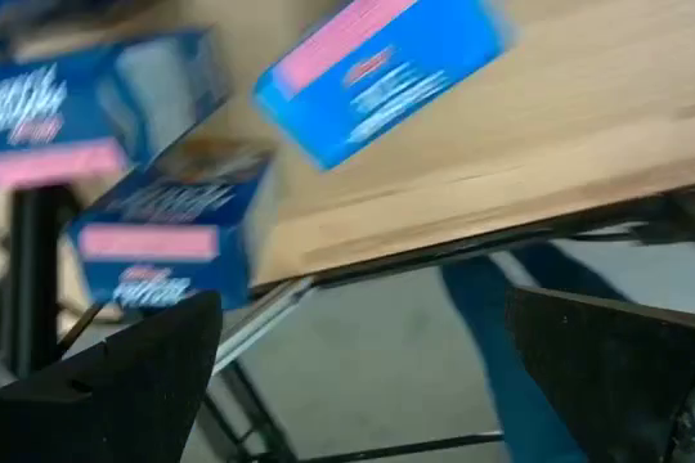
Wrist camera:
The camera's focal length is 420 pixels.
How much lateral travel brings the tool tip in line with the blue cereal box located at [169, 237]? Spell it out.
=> left by eight centimetres
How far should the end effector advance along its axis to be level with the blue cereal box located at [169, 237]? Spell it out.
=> seven centimetres
